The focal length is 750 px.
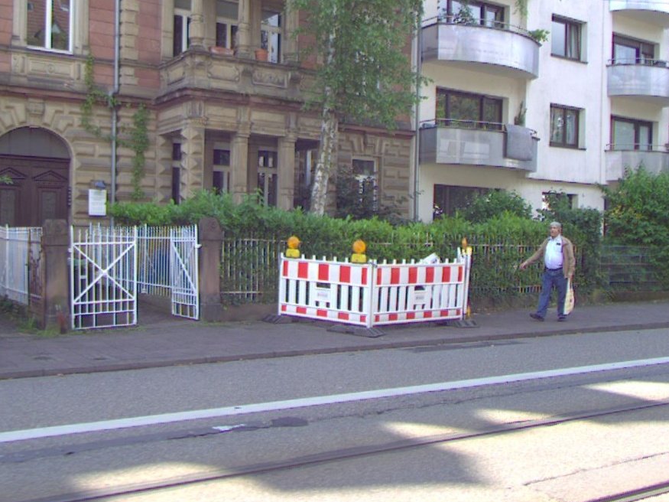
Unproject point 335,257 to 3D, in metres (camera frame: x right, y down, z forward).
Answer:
(-0.03, 0.11, 13.74)

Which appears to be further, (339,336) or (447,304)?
(447,304)

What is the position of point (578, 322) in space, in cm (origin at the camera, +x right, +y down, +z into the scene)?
(415, 118, 1372)

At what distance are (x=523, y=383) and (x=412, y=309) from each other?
461 cm

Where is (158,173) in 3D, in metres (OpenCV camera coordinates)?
(-4.20, -1.78, 17.49)

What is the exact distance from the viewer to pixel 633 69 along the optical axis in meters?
27.7

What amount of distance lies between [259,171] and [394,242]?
20.7 ft

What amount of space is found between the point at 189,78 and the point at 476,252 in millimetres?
7059

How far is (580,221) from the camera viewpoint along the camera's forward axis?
18228mm

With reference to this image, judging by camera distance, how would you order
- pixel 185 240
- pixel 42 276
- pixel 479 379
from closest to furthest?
pixel 479 379
pixel 42 276
pixel 185 240

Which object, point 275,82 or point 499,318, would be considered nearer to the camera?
point 499,318

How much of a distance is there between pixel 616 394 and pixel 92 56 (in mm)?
13416

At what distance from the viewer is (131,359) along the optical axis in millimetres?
8507

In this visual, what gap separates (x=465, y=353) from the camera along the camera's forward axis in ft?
32.4

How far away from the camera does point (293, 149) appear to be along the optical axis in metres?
20.0

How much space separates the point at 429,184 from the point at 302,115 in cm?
637

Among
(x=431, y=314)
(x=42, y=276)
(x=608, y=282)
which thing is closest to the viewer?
(x=42, y=276)

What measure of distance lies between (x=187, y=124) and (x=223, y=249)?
492cm

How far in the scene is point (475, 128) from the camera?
22642 millimetres

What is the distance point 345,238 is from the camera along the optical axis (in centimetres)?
1382

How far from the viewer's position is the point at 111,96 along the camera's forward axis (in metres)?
16.6

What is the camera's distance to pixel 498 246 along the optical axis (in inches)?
649

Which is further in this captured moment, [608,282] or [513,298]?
[608,282]
